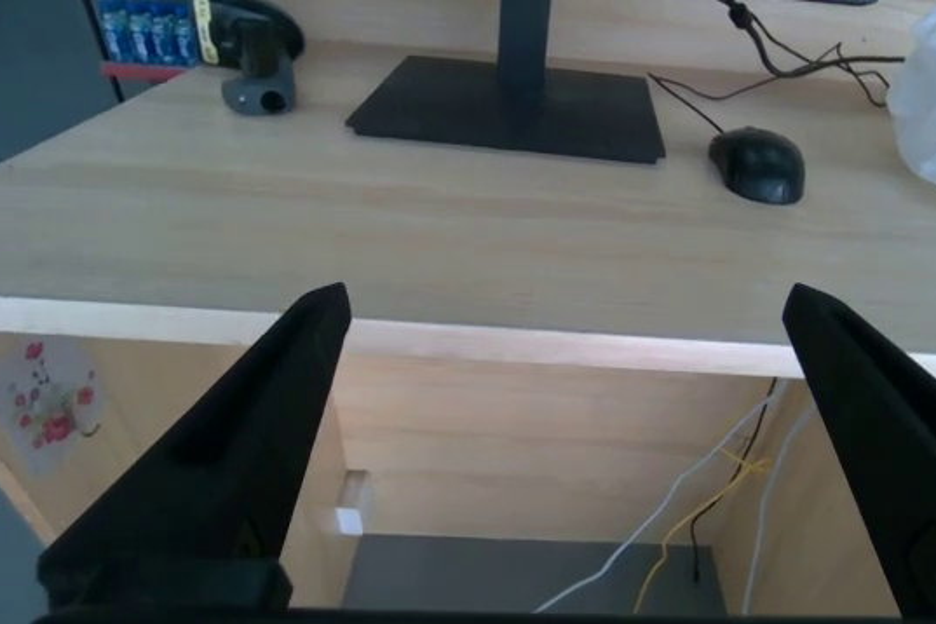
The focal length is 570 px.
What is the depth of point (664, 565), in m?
1.042
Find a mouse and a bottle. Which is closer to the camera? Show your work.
Mouse: pixel (757, 157), depth ≈ 35.0 cm
Bottle: pixel (121, 51), depth ≈ 113.9 cm
Comparison: 35.0 < 113.9
Answer: mouse
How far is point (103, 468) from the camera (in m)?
0.371
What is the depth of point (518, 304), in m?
0.249
